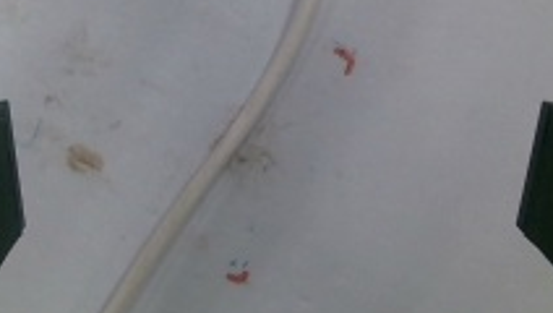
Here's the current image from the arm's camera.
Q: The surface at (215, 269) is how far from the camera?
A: around 0.232 metres
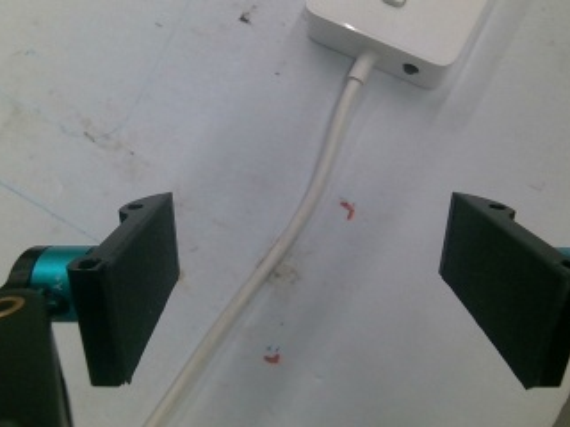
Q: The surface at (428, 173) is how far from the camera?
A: around 0.219 metres
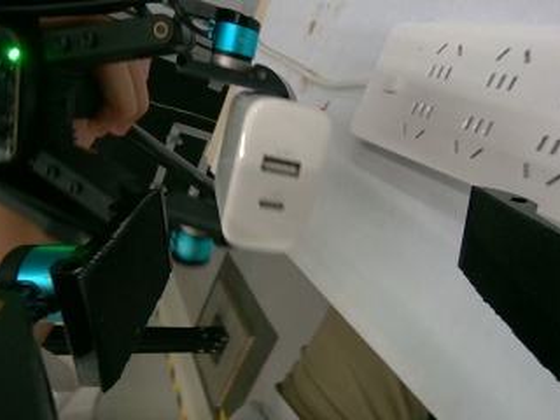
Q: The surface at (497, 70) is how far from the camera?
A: around 0.205 metres
